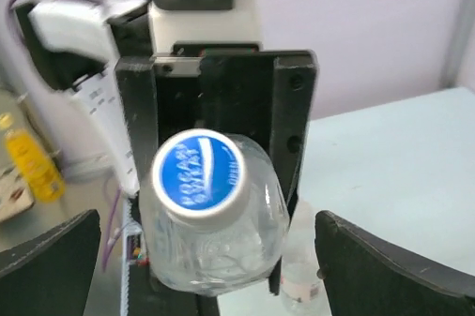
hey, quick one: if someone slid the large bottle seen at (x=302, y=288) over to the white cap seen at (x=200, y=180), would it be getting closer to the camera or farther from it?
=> Closer
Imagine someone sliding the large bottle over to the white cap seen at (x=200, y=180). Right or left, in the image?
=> Left
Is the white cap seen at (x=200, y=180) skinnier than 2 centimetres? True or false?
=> False
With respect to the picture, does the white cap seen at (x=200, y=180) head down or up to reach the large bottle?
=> Down
